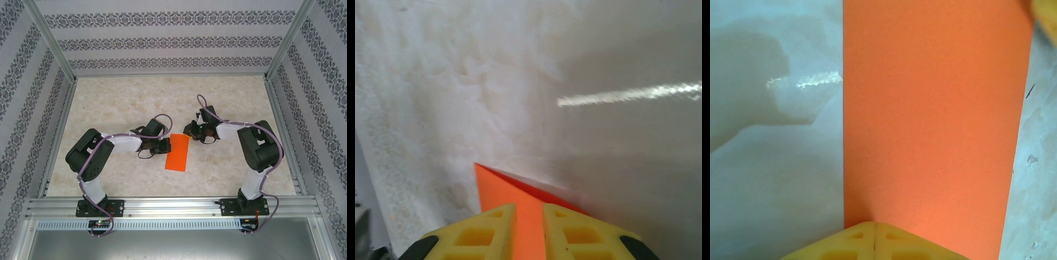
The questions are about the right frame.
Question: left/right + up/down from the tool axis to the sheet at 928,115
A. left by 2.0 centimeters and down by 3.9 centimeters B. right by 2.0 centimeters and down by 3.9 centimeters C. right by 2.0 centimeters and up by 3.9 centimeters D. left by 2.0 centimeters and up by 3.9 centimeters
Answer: C

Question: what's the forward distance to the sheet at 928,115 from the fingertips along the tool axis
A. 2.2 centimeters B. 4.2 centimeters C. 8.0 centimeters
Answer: A

